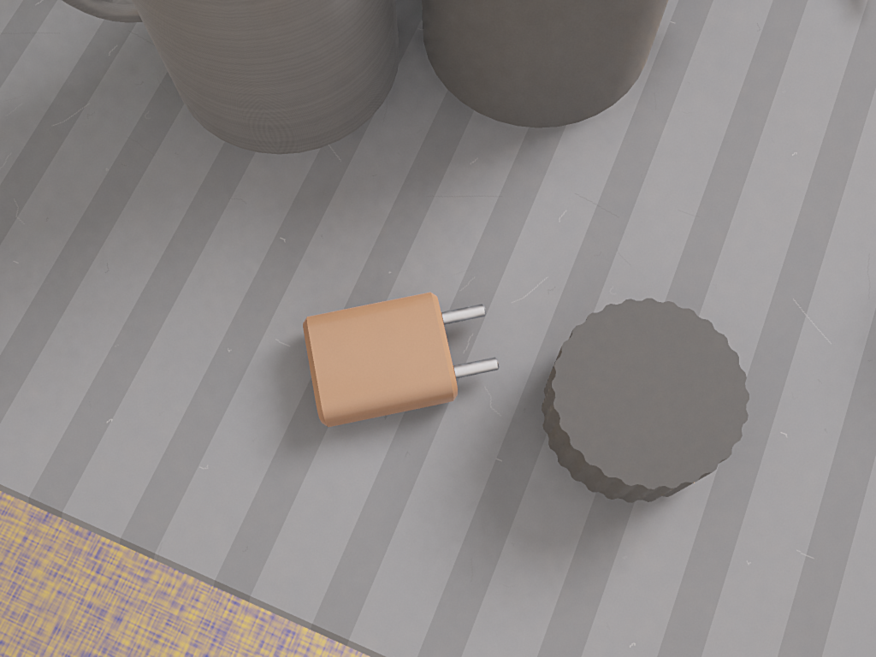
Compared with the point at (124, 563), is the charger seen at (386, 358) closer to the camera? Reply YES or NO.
YES
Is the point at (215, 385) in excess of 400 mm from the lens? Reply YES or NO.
NO
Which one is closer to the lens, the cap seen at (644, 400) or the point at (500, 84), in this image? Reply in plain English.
Comparing the cap seen at (644, 400) with the point at (500, 84), the nearer to the camera is the cap seen at (644, 400).
